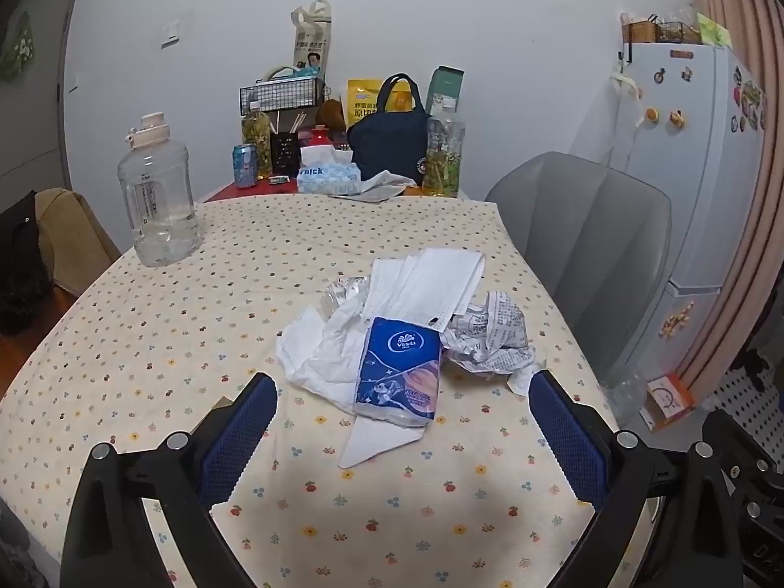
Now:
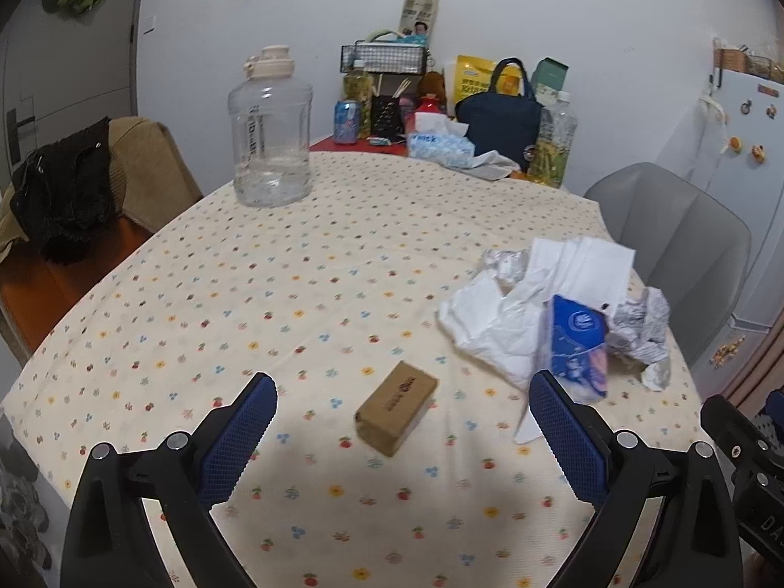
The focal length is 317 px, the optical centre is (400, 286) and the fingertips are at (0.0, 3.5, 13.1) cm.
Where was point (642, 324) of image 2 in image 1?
[485, 333]
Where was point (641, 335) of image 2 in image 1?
[487, 344]
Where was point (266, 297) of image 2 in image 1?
[149, 350]
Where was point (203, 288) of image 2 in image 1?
[107, 348]
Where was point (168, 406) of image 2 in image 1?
[83, 445]
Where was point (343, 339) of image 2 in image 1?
[201, 380]
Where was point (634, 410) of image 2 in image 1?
[498, 423]
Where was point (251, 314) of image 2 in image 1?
[138, 366]
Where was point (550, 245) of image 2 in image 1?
[390, 264]
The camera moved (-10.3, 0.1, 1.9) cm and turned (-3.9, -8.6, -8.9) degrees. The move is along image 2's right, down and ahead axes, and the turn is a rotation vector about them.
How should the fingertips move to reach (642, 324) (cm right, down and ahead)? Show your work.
Match in image 1: (485, 333)
Lens distortion: too large to triangulate
Depth ≈ 20.1 cm
Right of the camera ≈ 19.6 cm
Down from the camera ≈ 3.1 cm
From the fingertips = (right, down, depth) - fingertips = (19.6, 3.1, 20.1) - (0.0, 3.5, 13.1) = (19.6, -0.4, 7.0) cm
If I closed now, would that point be between the fingertips? no
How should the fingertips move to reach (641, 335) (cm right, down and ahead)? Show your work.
Match in image 1: (487, 344)
Lens distortion: too large to triangulate
Depth ≈ 20.0 cm
Right of the camera ≈ 19.6 cm
Down from the camera ≈ 4.0 cm
From the fingertips = (right, down, depth) - fingertips = (19.6, 4.0, 20.0) - (0.0, 3.5, 13.1) = (19.6, 0.5, 6.9) cm
If I closed now, would that point be between the fingertips? no
